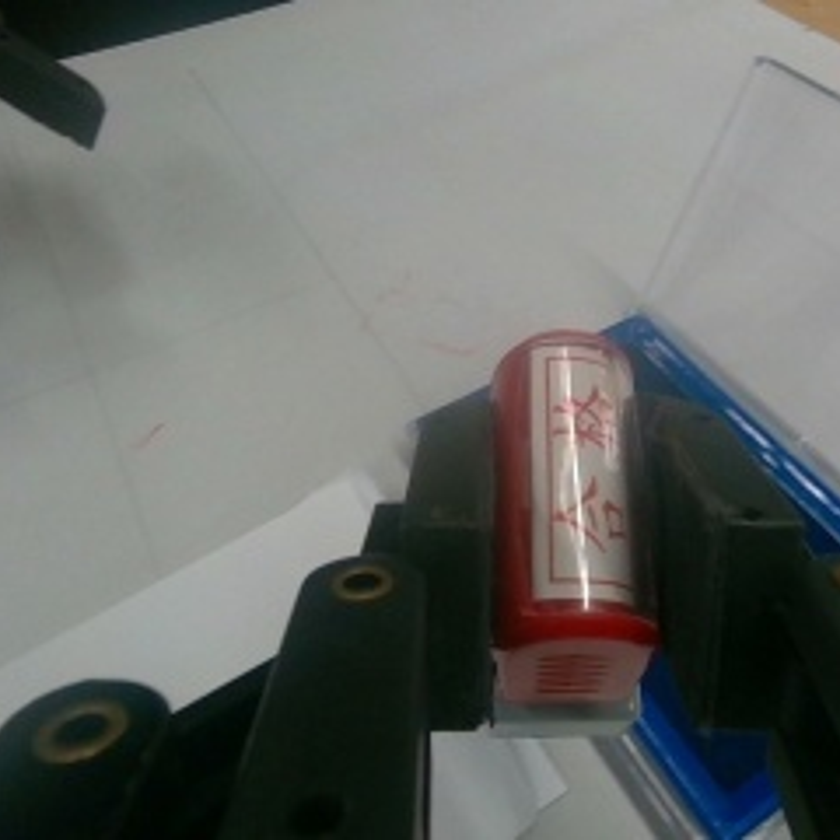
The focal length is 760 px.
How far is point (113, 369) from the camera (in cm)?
26.5
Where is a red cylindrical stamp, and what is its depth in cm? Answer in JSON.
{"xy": [575, 621], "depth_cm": 8.1}
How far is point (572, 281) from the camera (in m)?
0.285
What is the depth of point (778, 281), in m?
0.239
